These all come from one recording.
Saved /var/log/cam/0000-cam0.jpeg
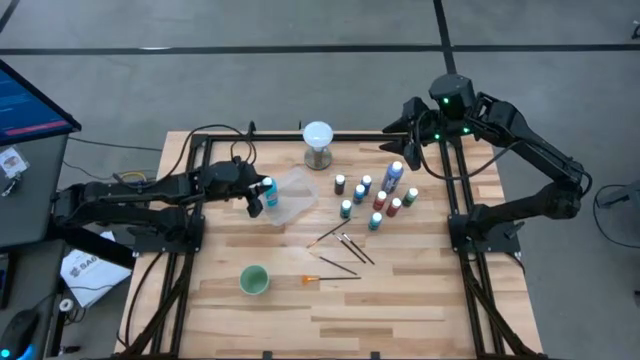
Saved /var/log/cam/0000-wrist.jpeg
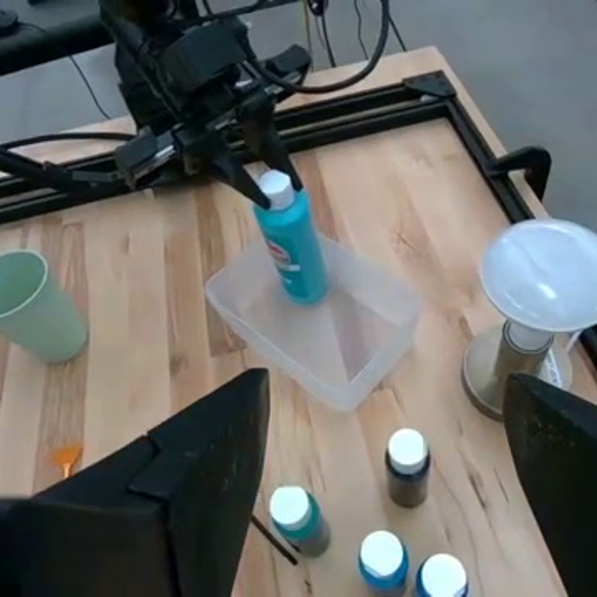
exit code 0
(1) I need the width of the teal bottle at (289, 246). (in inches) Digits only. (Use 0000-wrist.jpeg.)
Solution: 1.8
